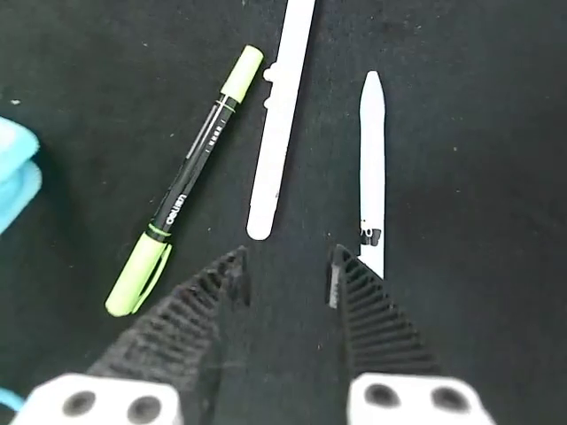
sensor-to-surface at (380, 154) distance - 19.9 cm
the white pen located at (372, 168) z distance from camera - 19.8 cm
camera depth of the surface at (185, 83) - 19.6 cm
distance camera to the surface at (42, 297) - 19.5 cm
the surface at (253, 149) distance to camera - 19.8 cm
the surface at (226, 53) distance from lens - 19.7 cm
